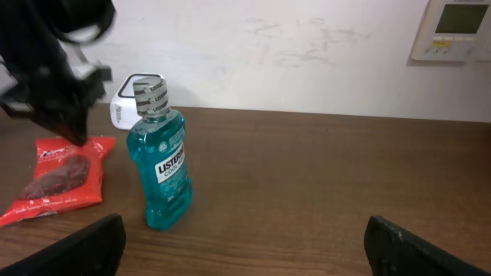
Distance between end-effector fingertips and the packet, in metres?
0.320
